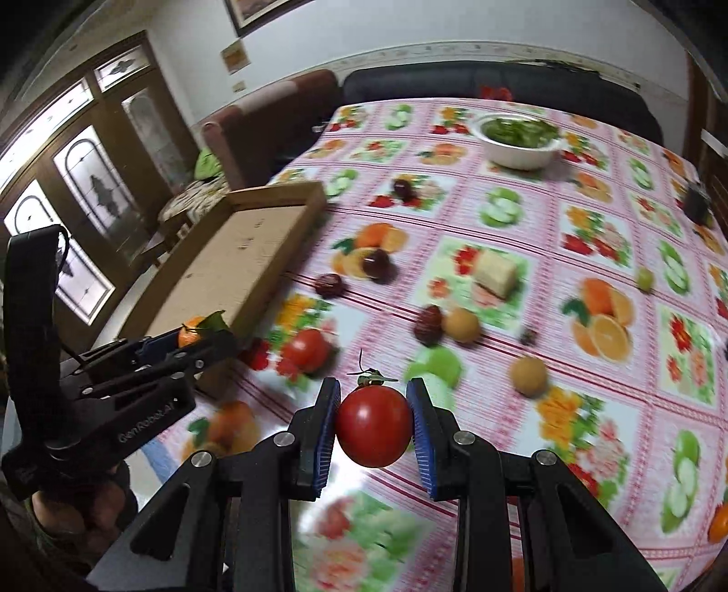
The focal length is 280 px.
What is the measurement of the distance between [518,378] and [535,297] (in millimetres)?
88

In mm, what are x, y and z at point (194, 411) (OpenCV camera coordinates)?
(-165, 92, 214)

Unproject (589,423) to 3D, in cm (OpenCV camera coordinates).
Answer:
(15.3, 7.7, 14.2)

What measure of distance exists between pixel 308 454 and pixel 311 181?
0.361 m

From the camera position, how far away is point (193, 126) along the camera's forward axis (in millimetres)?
2198

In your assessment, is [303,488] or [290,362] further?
[290,362]

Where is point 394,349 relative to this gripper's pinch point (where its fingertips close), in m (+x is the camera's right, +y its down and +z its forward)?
(0.017, -0.009, 0.089)

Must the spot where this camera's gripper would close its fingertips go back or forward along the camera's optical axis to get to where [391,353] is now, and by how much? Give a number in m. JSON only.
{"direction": "forward", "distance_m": 0.088}

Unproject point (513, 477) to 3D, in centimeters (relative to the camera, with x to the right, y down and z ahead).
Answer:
(3.9, 4.5, 6.0)

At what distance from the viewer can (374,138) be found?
480 millimetres

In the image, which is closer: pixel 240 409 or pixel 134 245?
pixel 240 409

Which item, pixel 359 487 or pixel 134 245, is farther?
pixel 134 245

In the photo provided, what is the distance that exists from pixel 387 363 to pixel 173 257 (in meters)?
0.352

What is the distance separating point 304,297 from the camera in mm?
274

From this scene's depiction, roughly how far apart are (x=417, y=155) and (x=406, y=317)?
0.323m

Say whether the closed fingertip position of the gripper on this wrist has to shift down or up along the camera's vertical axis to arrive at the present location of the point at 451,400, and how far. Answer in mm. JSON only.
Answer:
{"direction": "down", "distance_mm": 24}

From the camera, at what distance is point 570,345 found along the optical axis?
0.592 ft

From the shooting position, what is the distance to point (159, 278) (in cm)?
31.5

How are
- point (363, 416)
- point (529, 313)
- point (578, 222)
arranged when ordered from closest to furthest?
point (363, 416), point (529, 313), point (578, 222)

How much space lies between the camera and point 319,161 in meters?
0.472

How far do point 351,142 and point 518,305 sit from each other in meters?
0.471

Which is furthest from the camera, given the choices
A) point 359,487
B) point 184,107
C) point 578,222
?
point 184,107

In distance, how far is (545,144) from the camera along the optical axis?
0.965 ft

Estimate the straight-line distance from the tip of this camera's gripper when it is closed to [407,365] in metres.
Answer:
0.082

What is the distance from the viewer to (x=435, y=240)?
0.282 meters

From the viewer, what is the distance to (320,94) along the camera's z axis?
1.358 metres

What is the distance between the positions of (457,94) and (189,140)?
2.980 m
